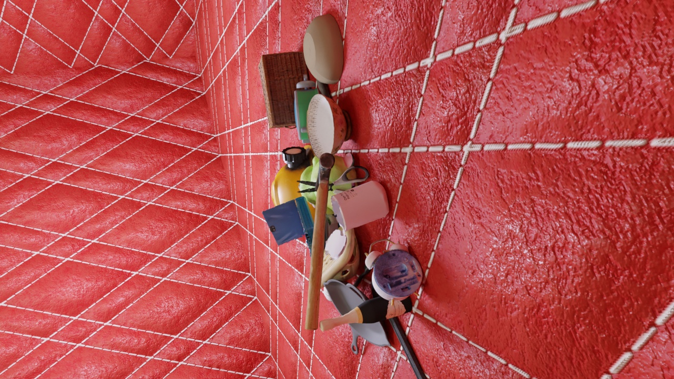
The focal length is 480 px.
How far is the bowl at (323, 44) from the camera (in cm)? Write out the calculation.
Edge pixels: (323, 14), (326, 84)
Physical size: about 15.4 cm
Apparent size = sqrt((326 - 323)^2 + (84 - 14)^2) = 70 px
Depth = focal length * physical size / apparent size = 480 * 15.4 / 70 = 105.6 cm
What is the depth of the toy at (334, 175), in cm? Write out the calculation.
Edge pixels: (351, 154), (314, 207)
Physical size: about 15.0 cm
Apparent size = sqrt((351 - 314)^2 + (207 - 154)^2) = 65 px
Depth = focal length * physical size / apparent size = 480 * 15.0 / 65 = 110.8 cm
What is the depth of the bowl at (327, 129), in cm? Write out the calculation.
Edge pixels: (319, 93), (333, 154)
Physical size: about 13.8 cm
Apparent size = sqrt((333 - 319)^2 + (154 - 93)^2) = 63 px
Depth = focal length * physical size / apparent size = 480 * 13.8 / 63 = 105.1 cm
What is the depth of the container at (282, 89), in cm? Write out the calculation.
Edge pixels: (281, 52), (290, 126)
Physical size: about 19.8 cm
Apparent size = sqrt((290 - 281)^2 + (126 - 52)^2) = 75 px
Depth = focal length * physical size / apparent size = 480 * 19.8 / 75 = 126.7 cm
